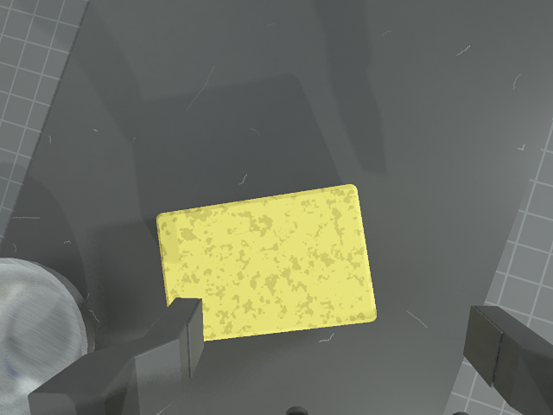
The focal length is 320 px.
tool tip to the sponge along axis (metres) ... 0.022
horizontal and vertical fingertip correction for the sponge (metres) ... 0.026 left, 0.018 up
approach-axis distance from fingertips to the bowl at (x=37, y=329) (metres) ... 0.050
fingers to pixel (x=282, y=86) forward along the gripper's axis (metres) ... 0.078
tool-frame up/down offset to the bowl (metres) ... 0.037 down
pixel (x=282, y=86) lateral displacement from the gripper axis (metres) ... 0.021 left
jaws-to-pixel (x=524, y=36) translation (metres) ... 0.107 right, 0.124 up, 0.075 forward
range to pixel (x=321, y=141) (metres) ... 0.177
